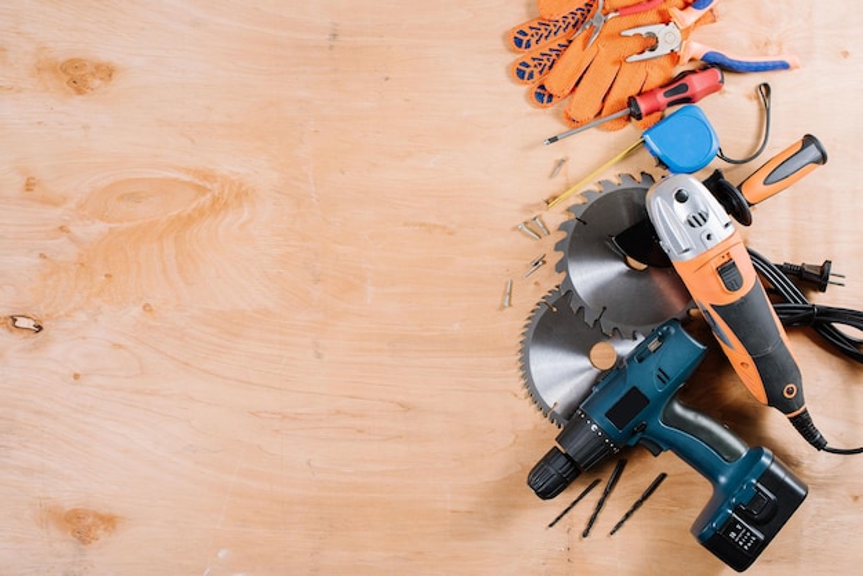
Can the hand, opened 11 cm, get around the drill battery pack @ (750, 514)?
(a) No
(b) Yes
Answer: b
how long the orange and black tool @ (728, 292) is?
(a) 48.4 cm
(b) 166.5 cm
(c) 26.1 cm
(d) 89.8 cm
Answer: c
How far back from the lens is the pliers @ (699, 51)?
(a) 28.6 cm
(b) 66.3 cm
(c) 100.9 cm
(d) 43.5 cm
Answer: c
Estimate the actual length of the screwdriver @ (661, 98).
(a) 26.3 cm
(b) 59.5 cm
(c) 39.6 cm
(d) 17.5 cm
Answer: d
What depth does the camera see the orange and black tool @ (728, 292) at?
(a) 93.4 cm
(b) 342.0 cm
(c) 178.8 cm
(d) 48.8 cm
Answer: a
